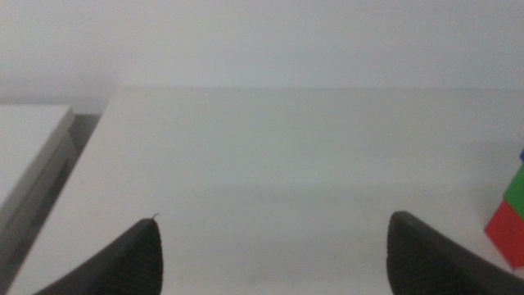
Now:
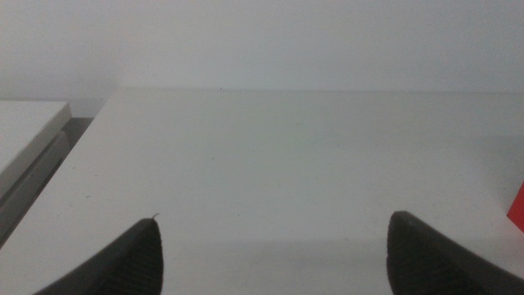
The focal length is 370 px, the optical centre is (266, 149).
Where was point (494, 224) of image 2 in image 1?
[472, 239]
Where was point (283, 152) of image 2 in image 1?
[280, 160]
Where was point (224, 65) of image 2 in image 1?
[222, 65]
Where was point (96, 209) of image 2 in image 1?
[107, 227]
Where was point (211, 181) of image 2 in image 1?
[212, 195]
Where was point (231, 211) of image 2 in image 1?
[231, 227]
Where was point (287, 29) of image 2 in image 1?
[284, 29]
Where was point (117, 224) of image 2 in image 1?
hidden
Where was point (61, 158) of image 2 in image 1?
[69, 161]
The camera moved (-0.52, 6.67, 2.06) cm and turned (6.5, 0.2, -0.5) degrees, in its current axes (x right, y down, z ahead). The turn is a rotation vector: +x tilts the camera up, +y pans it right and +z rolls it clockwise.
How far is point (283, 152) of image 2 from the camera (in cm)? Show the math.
Match in image 1: (280, 160)
Lens distortion: small
Without the rotation = (280, 160) rotated by (-6.5, -0.2, 0.5) degrees = (279, 202)
Disparity in y = 202 - 152 = 50 px
Pixels from centre = 202 - 149 = 53 px
Depth = (focal length · move down - pixels from centre · move ahead) / disparity = (370 · 6.67 - 53 · 2.06) / 50 = (2467.9 - 109.18) / 50 = 2358.72 / 50 = 47.2 cm
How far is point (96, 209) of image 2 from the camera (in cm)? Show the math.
Match in image 1: (107, 227)
Lens distortion: small
Without the rotation = (107, 227) rotated by (-6.5, -0.2, 0.5) degrees = (100, 271)
Disparity in y = 271 - 209 = 62 px
Pixels from centre = 271 - 149 = 122 px
Depth = (focal length · move down - pixels from centre · move ahead) / disparity = (370 · 6.67 - 122 · 2.06) / 62 = (2467.9 - 251.32) / 62 = 2216.58 / 62 = 35.8 cm
